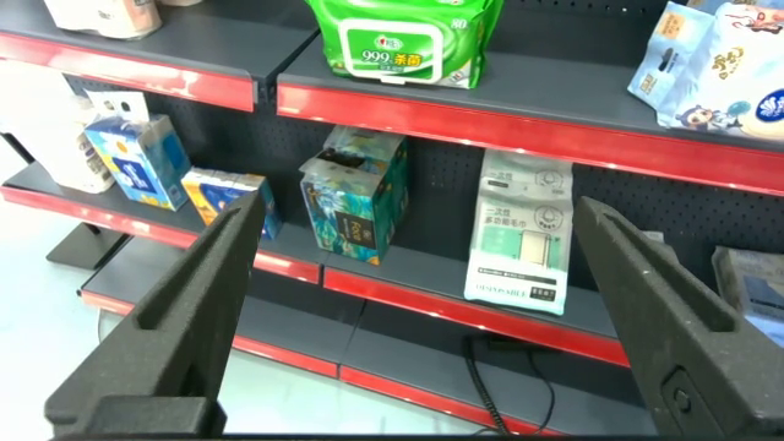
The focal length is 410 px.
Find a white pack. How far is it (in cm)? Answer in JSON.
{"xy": [524, 227], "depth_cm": 71.4}
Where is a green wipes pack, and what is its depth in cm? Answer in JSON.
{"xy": [398, 43], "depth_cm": 42.8}
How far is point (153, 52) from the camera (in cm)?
52.6
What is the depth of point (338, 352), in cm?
100.3
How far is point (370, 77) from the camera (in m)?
0.474
